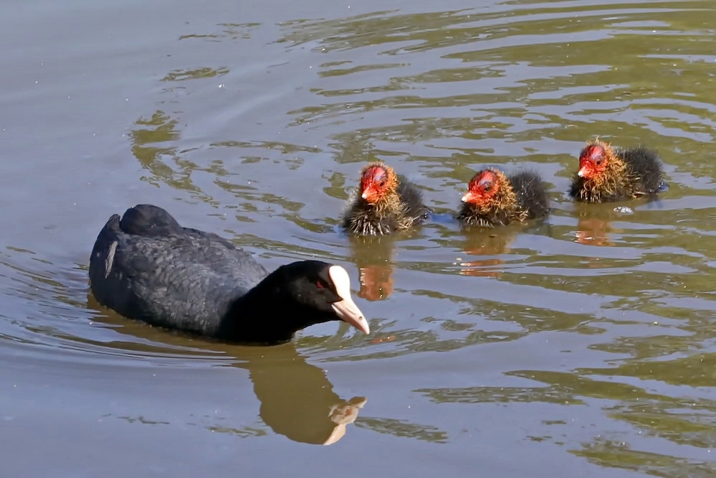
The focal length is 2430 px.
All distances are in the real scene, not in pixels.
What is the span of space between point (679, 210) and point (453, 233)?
1403 mm

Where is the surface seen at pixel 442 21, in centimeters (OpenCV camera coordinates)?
(77, -197, 2202)

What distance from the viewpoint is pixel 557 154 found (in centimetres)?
1712

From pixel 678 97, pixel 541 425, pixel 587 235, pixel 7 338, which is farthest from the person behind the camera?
pixel 678 97

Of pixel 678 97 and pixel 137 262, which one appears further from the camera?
pixel 678 97

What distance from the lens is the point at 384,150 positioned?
680 inches

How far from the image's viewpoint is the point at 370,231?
49.0 ft

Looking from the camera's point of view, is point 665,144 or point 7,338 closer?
point 7,338

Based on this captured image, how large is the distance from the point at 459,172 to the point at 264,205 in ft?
5.98

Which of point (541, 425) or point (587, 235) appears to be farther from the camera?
point (587, 235)

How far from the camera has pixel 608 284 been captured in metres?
12.6

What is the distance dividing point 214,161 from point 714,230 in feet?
13.4

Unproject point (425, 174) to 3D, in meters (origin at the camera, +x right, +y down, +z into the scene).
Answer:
(0.46, -0.44, 16.73)

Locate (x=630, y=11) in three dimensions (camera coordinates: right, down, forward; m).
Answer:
(2.53, -2.12, 22.56)

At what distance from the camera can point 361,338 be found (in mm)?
11539

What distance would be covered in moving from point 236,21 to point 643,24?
3.67 meters

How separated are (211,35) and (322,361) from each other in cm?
1015

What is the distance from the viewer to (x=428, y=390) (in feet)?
33.4

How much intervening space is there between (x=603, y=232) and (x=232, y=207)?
2.34 metres

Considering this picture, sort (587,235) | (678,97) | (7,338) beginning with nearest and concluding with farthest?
(7,338), (587,235), (678,97)

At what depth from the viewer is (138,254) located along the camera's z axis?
12602 millimetres

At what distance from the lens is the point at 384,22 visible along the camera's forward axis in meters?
21.9

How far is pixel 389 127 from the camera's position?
1794cm
